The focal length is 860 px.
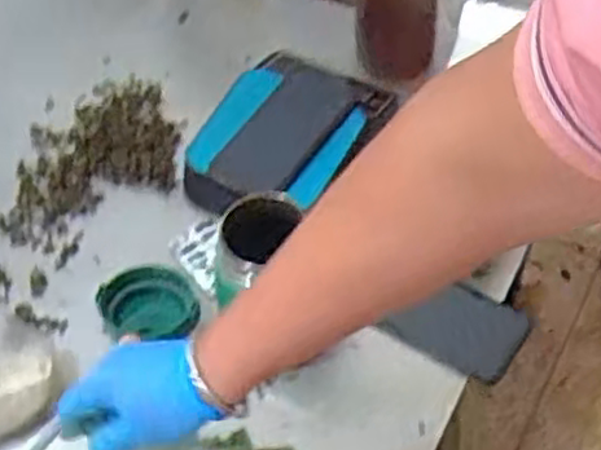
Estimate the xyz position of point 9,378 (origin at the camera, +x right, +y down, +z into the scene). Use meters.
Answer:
(-0.247, 0.132, 0.730)

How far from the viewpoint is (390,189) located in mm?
412

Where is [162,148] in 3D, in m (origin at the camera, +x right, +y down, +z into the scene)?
(-0.142, -0.077, 0.905)

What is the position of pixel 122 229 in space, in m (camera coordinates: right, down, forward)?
(-0.179, 0.007, 0.877)

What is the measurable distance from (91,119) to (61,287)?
0.205 m

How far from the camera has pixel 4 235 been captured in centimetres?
86.8

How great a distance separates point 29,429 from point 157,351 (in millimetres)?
274

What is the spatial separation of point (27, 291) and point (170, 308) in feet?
0.485

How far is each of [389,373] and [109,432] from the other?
31.1cm

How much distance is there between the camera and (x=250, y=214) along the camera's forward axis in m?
0.710

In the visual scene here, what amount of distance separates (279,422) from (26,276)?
0.297m

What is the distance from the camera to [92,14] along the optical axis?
1.033m

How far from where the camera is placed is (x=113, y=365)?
21.46 inches

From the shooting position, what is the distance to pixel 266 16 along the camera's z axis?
1050 mm

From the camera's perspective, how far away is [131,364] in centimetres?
54.4

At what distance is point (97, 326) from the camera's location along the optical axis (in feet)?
2.682

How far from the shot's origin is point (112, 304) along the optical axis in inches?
31.39
